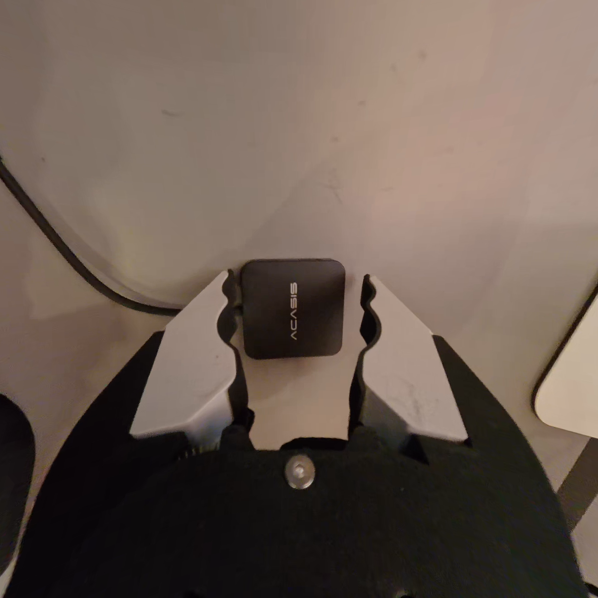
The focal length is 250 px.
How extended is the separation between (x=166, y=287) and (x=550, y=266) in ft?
0.83

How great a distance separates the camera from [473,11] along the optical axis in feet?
0.43

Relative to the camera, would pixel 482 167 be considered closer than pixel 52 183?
No

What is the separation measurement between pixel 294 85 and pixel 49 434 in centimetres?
26.0

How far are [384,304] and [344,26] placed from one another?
0.14m

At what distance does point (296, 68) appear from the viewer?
13.0 centimetres

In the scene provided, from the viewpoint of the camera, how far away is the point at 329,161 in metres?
0.14

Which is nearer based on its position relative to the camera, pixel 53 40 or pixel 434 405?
pixel 434 405

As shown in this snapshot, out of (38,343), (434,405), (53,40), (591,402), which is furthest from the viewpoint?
(591,402)

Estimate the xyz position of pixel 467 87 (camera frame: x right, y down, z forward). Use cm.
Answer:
(9.4, -11.8, 14.0)

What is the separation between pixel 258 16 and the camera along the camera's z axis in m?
0.12

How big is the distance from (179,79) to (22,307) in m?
0.15

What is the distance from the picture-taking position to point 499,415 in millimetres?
64

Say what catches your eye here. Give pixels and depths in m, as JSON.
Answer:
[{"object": "switch", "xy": [292, 307], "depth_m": 0.148}]

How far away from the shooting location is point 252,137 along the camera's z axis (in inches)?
5.33

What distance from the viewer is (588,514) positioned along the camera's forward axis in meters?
0.25

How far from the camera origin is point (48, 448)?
167mm

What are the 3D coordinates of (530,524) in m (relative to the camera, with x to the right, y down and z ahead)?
(0.043, 0.041, 0.046)
